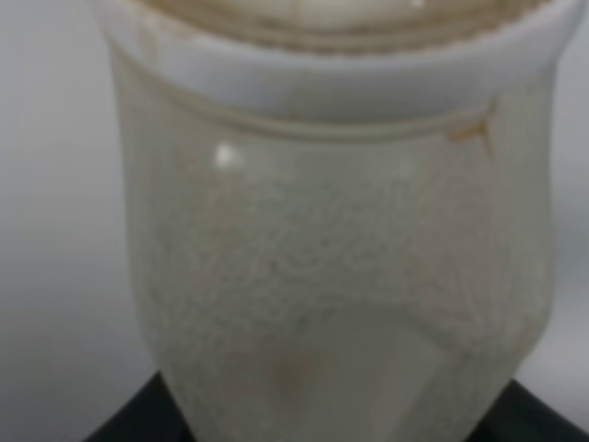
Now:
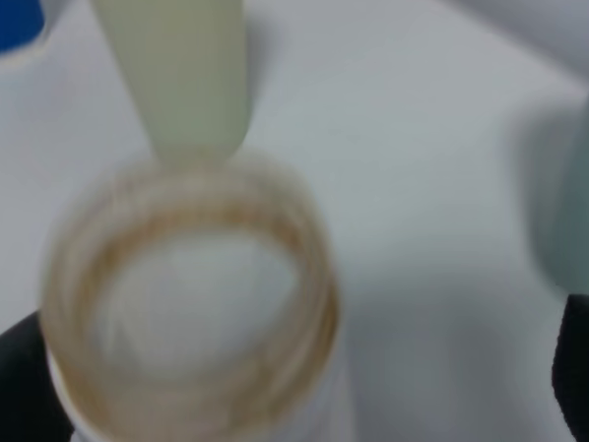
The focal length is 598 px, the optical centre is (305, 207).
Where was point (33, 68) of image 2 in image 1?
out of view
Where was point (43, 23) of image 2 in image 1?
out of view
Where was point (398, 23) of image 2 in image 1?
out of view
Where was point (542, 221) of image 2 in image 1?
out of view
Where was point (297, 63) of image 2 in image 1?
out of view
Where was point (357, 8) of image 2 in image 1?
out of view
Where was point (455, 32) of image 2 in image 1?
out of view
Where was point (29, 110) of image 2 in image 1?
out of view
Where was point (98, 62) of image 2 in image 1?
out of view
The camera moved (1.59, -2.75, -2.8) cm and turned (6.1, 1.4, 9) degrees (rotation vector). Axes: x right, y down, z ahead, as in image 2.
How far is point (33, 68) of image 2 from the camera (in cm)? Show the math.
In image 1: out of view, so can't triangulate
Depth by eye ≈ 36.5 cm
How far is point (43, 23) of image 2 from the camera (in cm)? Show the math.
In image 1: out of view, so can't triangulate
Depth by eye ≈ 38.8 cm
